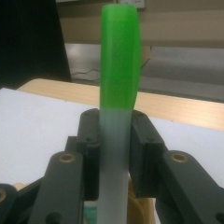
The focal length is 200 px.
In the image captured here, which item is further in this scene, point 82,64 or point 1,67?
point 82,64

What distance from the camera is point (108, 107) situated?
0.273ft

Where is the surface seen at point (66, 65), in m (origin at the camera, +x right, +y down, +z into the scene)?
(-0.298, -0.303, 1.309)

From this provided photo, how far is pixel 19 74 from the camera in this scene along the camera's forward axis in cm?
97.2

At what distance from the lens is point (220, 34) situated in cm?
134.7

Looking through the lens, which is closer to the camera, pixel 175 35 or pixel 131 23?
pixel 131 23

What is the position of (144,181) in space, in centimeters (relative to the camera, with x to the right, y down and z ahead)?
(1.2, 2.6, 7.7)

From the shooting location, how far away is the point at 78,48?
8.094ft

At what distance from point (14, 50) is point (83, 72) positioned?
1182mm

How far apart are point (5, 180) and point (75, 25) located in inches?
65.95

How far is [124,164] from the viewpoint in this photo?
88 mm

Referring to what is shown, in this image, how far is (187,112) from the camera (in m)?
0.352

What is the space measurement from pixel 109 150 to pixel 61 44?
125.3 cm

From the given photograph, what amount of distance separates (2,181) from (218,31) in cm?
148.3

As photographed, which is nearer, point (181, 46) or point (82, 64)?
point (181, 46)

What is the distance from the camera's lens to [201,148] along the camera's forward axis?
259 millimetres

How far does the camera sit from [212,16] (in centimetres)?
129.4
